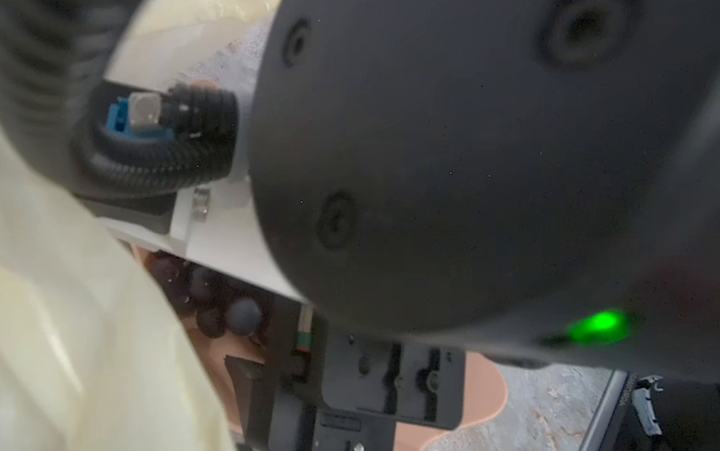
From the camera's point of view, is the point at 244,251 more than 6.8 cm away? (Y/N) Y
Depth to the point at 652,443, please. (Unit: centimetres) ~46 cm
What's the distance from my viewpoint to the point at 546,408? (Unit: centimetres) ~43 cm
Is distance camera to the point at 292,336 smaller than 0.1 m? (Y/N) N
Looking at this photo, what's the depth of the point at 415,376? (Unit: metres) ~0.17 m
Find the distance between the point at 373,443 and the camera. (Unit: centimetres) ~18 cm
